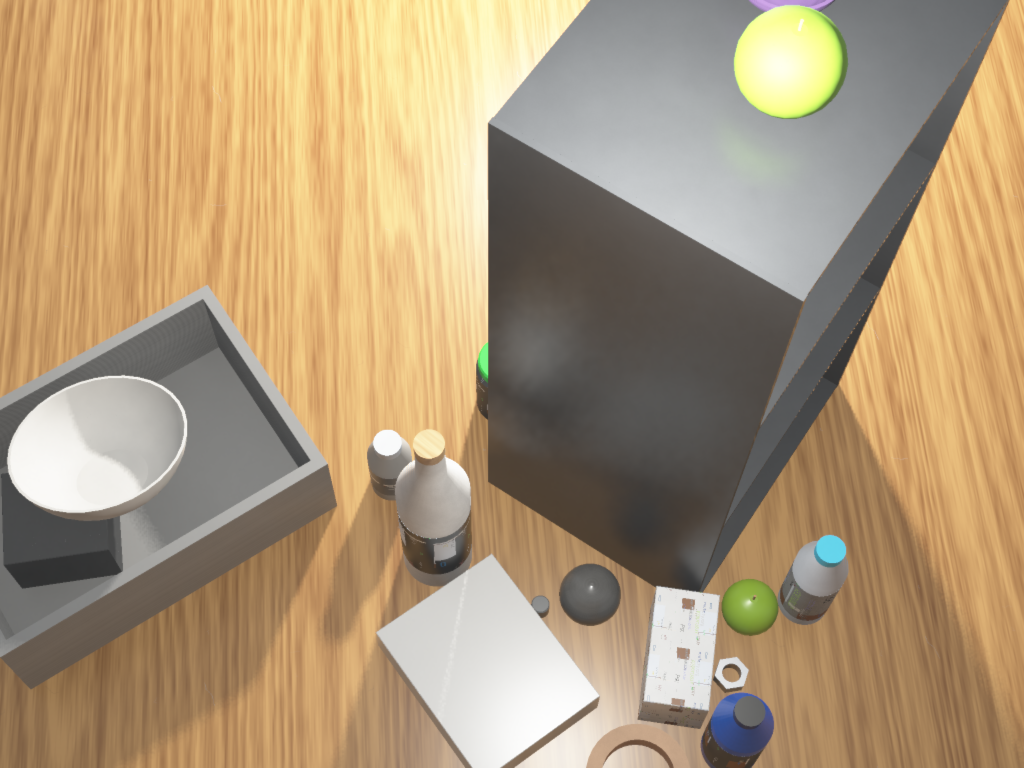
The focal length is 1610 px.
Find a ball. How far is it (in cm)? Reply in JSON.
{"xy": [590, 594], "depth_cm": 170.4}
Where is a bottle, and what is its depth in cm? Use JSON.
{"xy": [737, 732], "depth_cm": 158.2}
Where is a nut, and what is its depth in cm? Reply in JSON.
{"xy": [735, 666], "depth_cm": 172.7}
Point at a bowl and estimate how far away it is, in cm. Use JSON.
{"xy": [98, 448], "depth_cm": 175.1}
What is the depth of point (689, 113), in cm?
121.0
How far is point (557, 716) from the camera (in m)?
1.664
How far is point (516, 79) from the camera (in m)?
2.075
